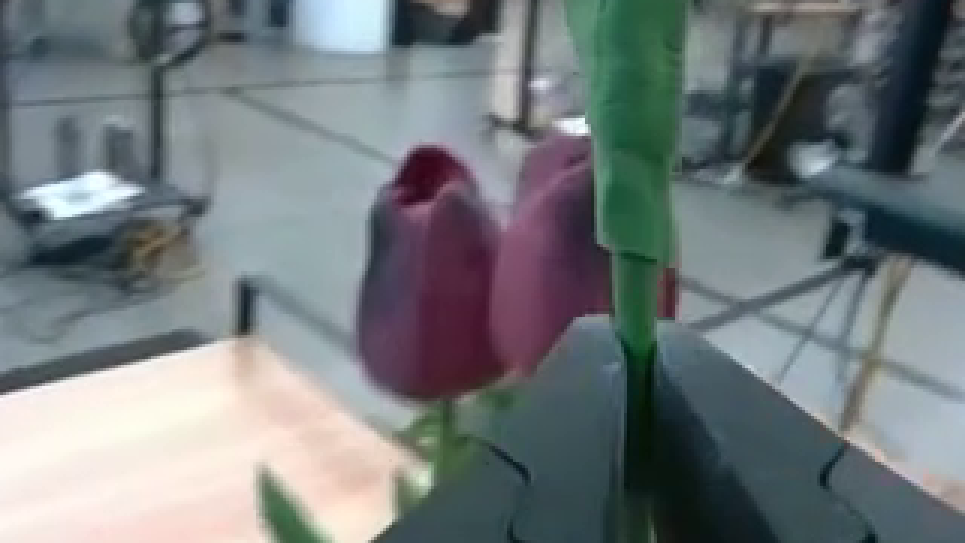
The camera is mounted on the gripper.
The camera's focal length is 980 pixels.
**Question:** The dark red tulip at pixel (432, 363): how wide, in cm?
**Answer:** 2.5 cm

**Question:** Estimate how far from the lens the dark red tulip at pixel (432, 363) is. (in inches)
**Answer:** 7.1 in

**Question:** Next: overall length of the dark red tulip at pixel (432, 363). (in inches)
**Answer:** 1.9 in

